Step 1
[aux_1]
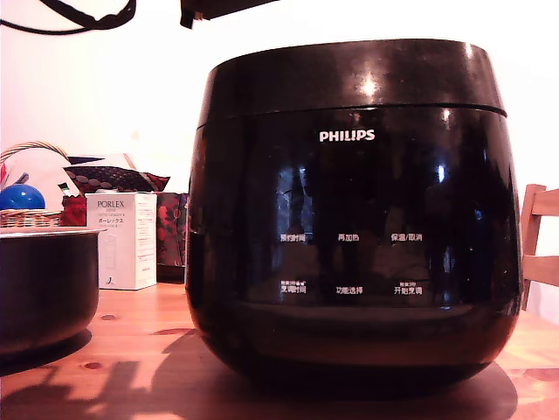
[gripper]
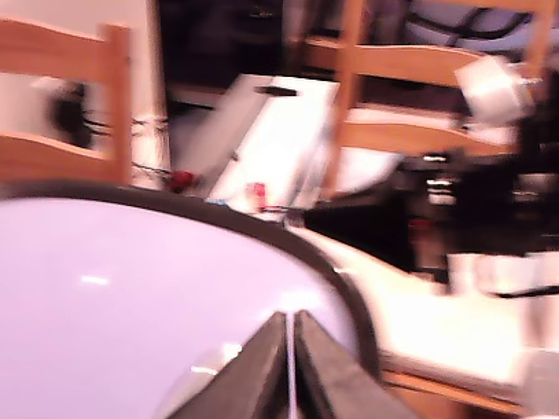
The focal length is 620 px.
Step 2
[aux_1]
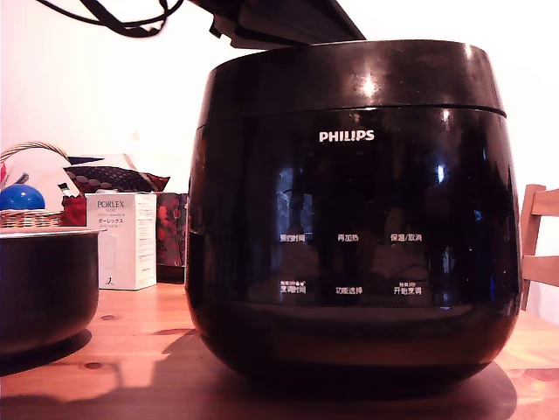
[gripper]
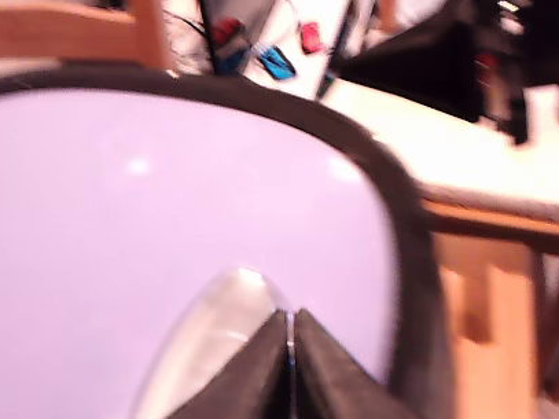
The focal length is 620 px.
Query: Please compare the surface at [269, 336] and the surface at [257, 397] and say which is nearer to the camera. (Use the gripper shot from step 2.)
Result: surface at [257, 397]
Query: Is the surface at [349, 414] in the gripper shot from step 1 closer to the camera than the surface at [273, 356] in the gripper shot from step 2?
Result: yes
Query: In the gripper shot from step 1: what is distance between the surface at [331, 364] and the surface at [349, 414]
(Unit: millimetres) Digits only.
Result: 16
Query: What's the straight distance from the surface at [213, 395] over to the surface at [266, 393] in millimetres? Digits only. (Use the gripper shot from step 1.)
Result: 8
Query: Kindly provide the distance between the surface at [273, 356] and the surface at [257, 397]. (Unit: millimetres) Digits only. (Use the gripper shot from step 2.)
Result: 15
